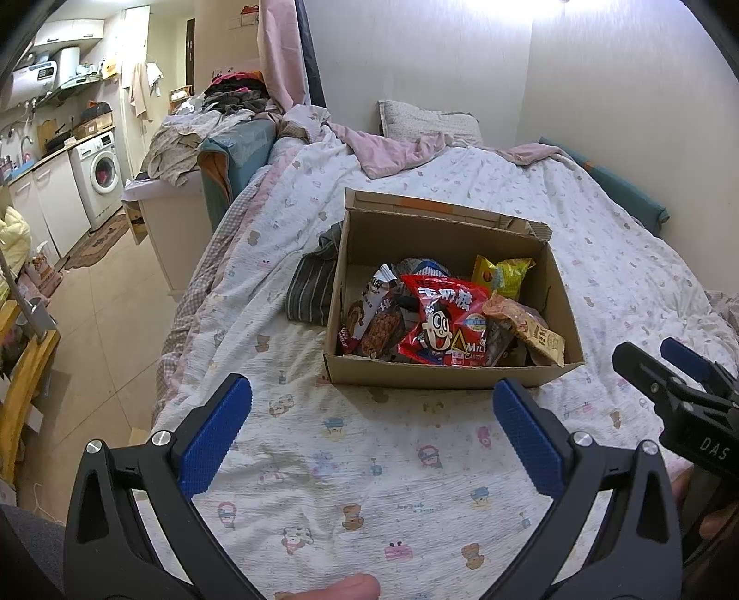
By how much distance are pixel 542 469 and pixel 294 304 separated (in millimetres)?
343

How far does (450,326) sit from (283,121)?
2.683 feet

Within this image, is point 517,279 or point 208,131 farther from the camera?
point 208,131

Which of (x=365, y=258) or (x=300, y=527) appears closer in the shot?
(x=300, y=527)

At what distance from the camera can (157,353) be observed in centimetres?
85.2

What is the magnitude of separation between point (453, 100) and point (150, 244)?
2075 millimetres

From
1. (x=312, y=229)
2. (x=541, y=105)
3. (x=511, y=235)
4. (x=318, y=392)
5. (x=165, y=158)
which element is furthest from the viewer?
(x=541, y=105)

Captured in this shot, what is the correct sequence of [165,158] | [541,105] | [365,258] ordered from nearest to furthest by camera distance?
[365,258], [165,158], [541,105]

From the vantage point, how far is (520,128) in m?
1.505

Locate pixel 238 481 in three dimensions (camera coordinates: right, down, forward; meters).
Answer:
(-0.126, 0.175, 0.206)

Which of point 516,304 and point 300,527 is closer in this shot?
point 300,527

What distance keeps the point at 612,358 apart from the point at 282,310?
1.710ft

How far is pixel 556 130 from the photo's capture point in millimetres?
1203

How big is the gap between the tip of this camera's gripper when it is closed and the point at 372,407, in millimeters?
174

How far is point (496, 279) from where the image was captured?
0.333 meters

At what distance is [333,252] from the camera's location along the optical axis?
1.304 feet

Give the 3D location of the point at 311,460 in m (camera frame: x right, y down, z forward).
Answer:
(-0.056, 0.152, 0.227)

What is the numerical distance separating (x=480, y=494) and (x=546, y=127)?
1.885 meters

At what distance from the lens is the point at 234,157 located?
44.0 cm

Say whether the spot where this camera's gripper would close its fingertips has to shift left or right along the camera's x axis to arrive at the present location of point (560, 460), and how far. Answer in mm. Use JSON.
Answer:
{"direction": "right", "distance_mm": 52}

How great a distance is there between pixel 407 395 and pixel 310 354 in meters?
0.125

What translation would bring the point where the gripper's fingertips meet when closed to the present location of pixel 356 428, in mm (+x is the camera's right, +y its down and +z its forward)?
(-14, 97, 131)

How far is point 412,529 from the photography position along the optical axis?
0.615 feet

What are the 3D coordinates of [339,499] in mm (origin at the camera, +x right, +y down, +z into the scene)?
(-28, 181, 206)

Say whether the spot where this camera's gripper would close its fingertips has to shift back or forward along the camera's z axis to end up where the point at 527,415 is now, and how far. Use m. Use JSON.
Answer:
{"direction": "back", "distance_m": 0.052}

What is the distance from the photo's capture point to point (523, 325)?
0.882 ft

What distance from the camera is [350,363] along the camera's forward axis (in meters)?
0.243
